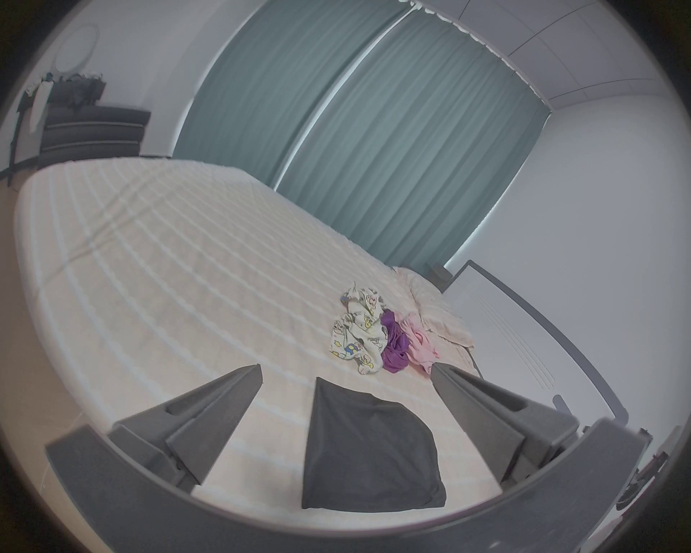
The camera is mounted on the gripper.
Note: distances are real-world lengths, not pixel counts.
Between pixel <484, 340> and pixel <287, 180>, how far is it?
Roughly 76.5 inches.
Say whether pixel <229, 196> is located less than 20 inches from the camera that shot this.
no
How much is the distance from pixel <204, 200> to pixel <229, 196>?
Looks like 7.5 inches.
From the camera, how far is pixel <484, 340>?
It's 34.5 inches away.
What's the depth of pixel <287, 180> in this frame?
Estimated at 61.7 inches.
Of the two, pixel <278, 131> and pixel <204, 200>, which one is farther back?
That would be pixel <278, 131>.
